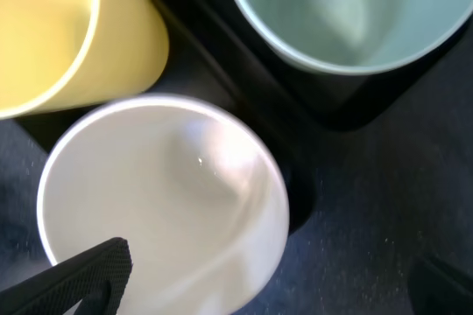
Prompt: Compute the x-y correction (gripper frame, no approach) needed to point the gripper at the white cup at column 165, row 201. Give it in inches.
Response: left 2.3; down 0.8

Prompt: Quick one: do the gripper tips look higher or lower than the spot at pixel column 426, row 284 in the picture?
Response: higher

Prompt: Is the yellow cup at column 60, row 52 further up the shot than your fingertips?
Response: yes

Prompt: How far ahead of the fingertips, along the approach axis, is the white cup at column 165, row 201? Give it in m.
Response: 0.053

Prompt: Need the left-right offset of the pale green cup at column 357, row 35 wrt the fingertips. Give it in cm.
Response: right 4.6

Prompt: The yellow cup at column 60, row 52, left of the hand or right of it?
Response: left

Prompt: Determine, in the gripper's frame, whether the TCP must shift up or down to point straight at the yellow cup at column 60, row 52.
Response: up

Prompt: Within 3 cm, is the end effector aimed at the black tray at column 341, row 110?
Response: no

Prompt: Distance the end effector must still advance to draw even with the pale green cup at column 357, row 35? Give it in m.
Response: 0.096

